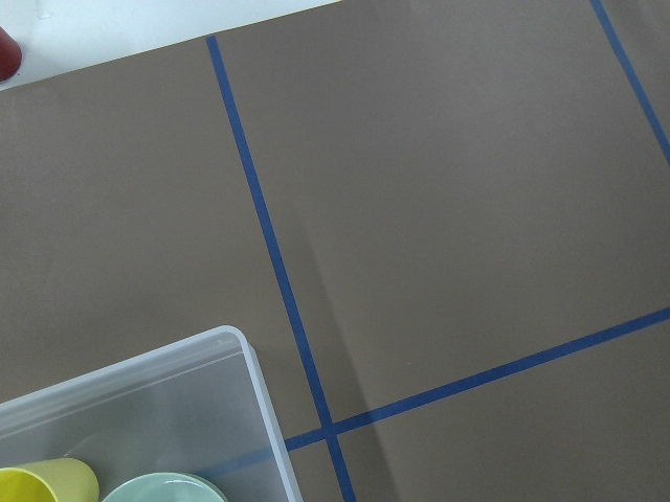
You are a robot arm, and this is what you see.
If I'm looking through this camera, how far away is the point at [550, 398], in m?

Around 0.429 m.

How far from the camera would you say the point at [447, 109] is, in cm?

48.3 cm, roughly.

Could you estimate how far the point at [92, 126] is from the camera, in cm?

It's roughly 46.7 cm from the lens.

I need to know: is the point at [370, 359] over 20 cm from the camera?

Yep

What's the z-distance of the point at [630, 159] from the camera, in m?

About 0.478 m from the camera.

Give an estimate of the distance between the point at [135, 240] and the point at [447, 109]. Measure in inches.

The distance is about 12.7 in.

